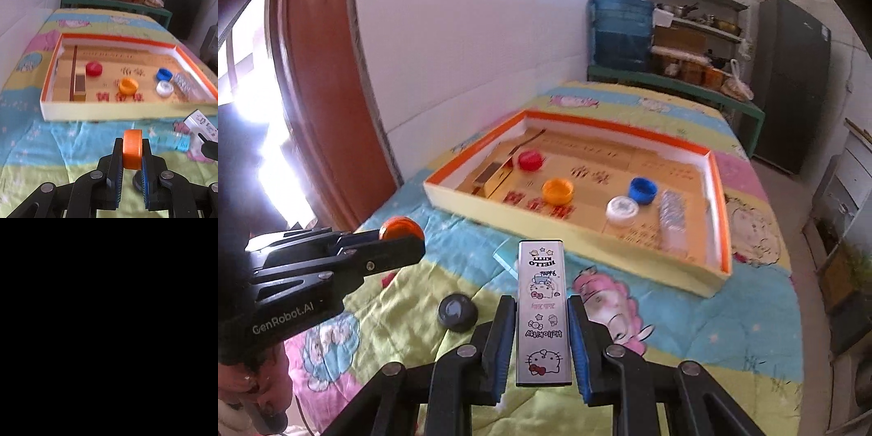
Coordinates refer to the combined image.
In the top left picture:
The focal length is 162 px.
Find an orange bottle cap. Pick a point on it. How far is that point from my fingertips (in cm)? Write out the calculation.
Where the fingertips would meet: pixel (132, 143), depth: about 13.1 cm
Orange bottle cap: pixel (132, 149), depth: about 10.3 cm
Forward = object depth - fingertip depth = 10.3 - 13.1 = -2.8 cm
Right of the fingertips: about 0.0 cm
Down from the fingertips: about -0.3 cm
Distance = sqrt(forward^2 + right^2 + down^2) = sqrt((-2.8)^2 + 0.0^2 + (-0.3)^2) = 2.8 cm
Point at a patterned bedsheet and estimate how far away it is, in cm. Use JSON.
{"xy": [37, 157], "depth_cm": 14.9}
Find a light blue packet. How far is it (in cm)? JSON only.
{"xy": [169, 140], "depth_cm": 20.3}
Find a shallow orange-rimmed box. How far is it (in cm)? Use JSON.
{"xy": [110, 111], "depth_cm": 20.3}
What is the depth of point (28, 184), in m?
0.12
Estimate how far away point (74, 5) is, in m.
0.92
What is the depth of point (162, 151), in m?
0.20
